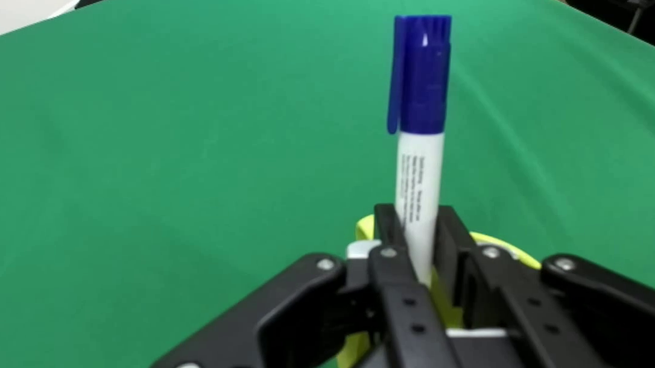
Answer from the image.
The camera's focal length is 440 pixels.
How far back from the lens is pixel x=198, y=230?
Close to 31.0 cm.
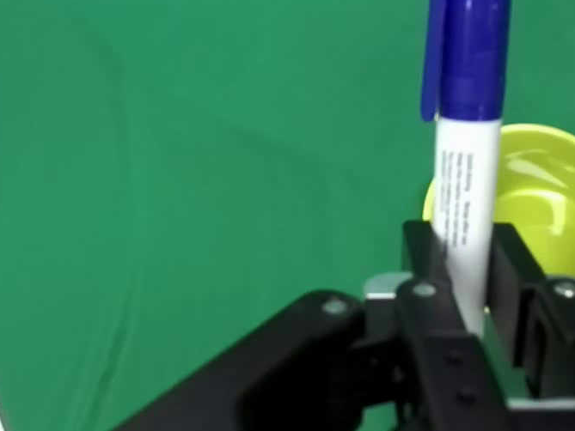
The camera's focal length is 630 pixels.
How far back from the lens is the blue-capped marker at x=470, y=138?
Close to 14.5 cm.
